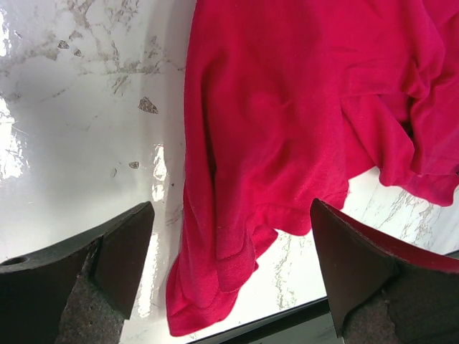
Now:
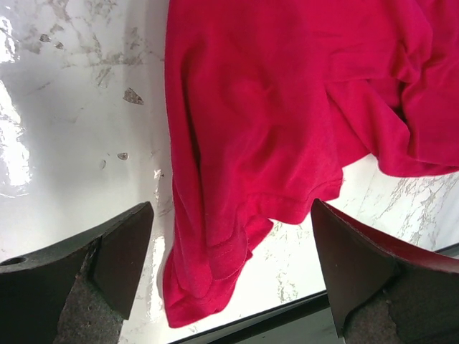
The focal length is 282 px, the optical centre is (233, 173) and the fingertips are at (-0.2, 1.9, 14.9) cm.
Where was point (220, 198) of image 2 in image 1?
[233, 211]
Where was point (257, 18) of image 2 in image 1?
[279, 31]
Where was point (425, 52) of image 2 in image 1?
[436, 69]
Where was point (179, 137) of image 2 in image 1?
[195, 150]
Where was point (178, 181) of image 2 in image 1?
[191, 194]
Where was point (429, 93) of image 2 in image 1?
[437, 110]
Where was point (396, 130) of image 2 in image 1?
[401, 144]
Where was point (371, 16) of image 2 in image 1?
[387, 33]
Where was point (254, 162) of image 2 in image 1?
[266, 174]
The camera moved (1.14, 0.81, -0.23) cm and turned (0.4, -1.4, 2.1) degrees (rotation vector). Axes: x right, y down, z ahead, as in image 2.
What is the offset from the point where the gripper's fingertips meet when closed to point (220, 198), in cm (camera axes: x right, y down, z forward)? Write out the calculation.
In image 1: (233, 211)
Lens distortion: small
With the camera's turn undone = (233, 211) rotated by (-0.4, 1.4, -2.1) degrees = (241, 213)
Parallax in x = 241 - 220 = 21 px
Pixels from centre = 241 - 233 = 8 px
Depth = (focal length × move right - pixels from centre × move ahead) / parallax = (282 × 1.14 - 8 × (-0.23)) / 21 = (321.48 - (-1.84)) / 21 = 323.32 / 21 = 15.4 cm
Right of the camera = (x - centre x) × depth / focal length = (220 - 233) × 15.4 / 282 = -0.7 cm
Down from the camera = (y - centre y) × depth / focal length = (198 - 173) × 15.4 / 282 = 1.4 cm
Offset = (right, down, depth) - fingertips = (-0.7, 1.4, 15.4) - (-0.2, 1.9, 14.9) = (-0.5, -0.5, 0.5) cm
Between the fingers? maybe
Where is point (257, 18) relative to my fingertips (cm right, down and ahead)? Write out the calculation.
In image 1: (279, 31)
Lens distortion: small
With the camera's turn undone = (279, 31) rotated by (-0.4, 1.4, -2.1) degrees = (281, 31)
Parallax in x = 281 - 257 = 24 px
Pixels from centre = 281 - 233 = 48 px
Depth = (focal length × move right - pixels from centre × move ahead) / parallax = (282 × 1.14 - 48 × (-0.23)) / 24 = (321.48 - (-11.04)) / 24 = 332.52 / 24 = 13.9 cm
Right of the camera = (x - centre x) × depth / focal length = (257 - 233) × 13.9 / 282 = 1.2 cm
Down from the camera = (y - centre y) × depth / focal length = (18 - 173) × 13.9 / 282 = -7.6 cm
Offset = (right, down, depth) - fingertips = (1.2, -7.6, 13.9) - (-0.2, 1.9, 14.9) = (1.4, -9.5, -1.0) cm
Between the fingers? no
